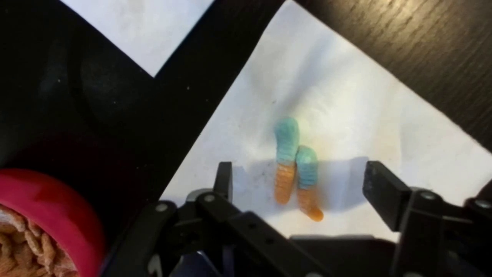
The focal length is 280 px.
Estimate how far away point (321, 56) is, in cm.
15.3
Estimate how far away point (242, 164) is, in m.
0.178
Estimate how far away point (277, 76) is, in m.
0.158
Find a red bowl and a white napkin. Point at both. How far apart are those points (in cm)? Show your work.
Red bowl: at (36, 195), depth ≈ 15.6 cm
White napkin: at (309, 79), depth ≈ 15.7 cm
Offset across the image ≈ 16.4 cm
Depth offset = 15.7 - 15.6 = 0.1 cm
Total distance = √(offset across the image² + depth offset²) = √(16.4² + 0.1²) = 16.4 cm
